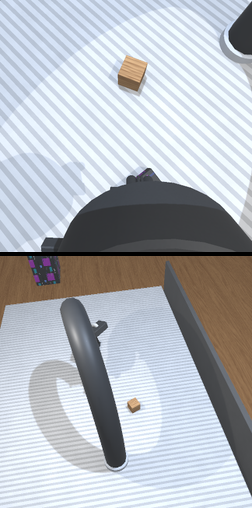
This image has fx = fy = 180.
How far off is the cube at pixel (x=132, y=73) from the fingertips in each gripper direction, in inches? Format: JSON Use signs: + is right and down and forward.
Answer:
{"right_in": -0.1, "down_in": -4.1, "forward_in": 7.1}
